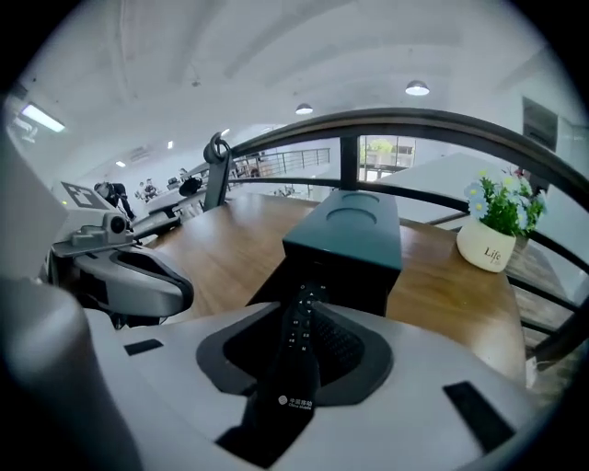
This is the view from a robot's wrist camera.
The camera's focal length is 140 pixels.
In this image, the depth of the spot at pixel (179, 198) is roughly 100.0 centimetres.
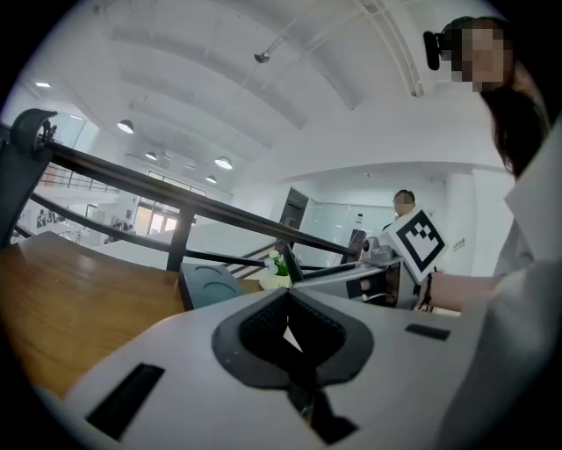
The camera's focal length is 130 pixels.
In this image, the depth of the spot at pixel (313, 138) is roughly 251.1 centimetres.
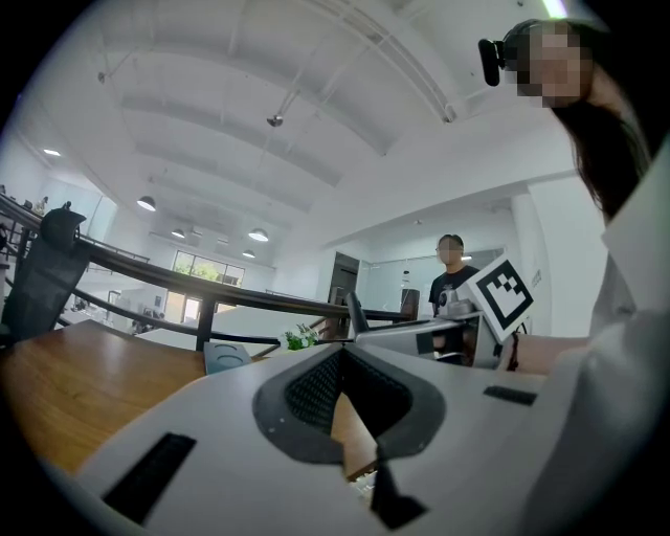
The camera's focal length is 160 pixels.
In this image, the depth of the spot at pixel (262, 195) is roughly 380.2 centimetres.
